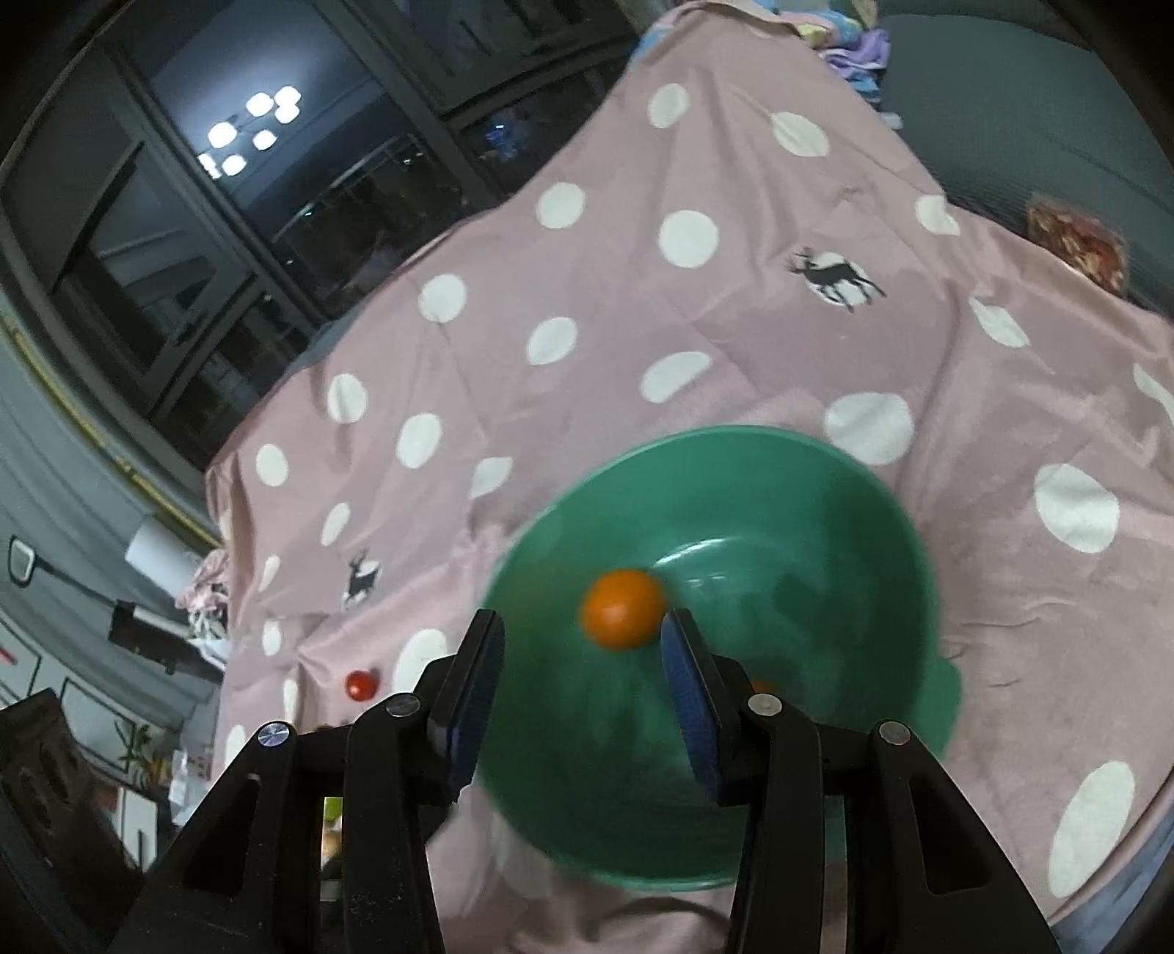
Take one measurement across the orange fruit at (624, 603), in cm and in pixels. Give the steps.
Actual size ≈ 4.3 cm
Edges: (606, 647), (639, 569)
Size in pixels = √((639 - 606)² + (647 - 569)²) = 85 px
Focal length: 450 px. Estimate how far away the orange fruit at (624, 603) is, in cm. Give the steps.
Depth = focal length · actual size / size in pixels = 450 · 4.3 / 85 = 22.8 cm
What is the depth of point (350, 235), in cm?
94.5
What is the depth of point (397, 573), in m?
0.408
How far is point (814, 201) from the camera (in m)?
0.342
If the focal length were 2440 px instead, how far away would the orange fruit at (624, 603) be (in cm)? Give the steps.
Depth = focal length · actual size / size in pixels = 2440 · 4.3 / 85 = 123.4 cm
